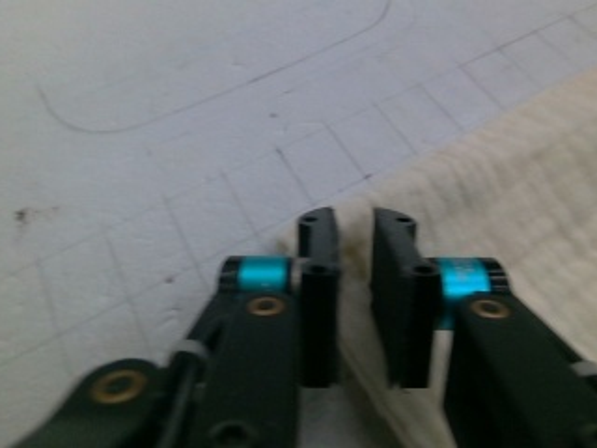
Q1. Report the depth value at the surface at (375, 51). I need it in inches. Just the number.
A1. 6.1

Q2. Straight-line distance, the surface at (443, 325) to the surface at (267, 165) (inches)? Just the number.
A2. 3.1

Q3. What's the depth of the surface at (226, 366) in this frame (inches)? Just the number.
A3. 2.2

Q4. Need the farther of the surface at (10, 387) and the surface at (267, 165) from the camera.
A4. surface at (267, 165)

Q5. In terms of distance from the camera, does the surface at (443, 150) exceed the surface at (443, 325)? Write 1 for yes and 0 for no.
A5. 1

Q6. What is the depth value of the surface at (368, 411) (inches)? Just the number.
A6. 3.7

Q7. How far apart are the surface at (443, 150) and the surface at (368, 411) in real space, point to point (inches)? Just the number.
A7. 3.3

